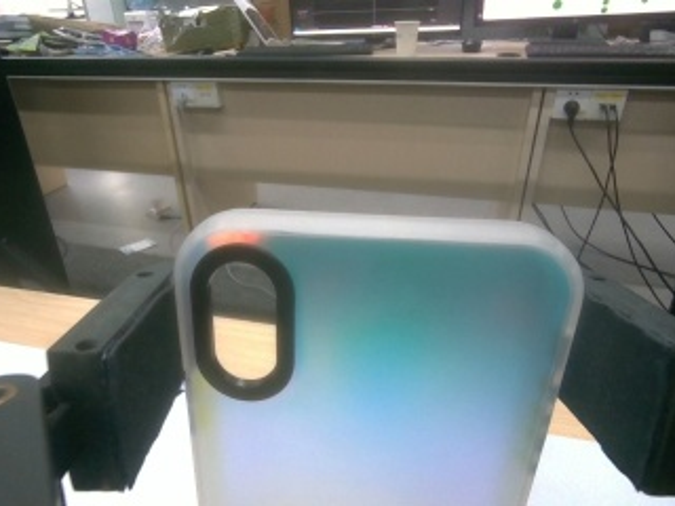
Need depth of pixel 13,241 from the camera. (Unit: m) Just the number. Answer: 1.32
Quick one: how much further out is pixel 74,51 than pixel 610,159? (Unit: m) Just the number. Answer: 0.30
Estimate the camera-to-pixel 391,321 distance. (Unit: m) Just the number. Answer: 0.08
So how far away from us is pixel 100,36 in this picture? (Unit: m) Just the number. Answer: 1.68
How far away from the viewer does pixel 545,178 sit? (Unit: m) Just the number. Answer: 1.40
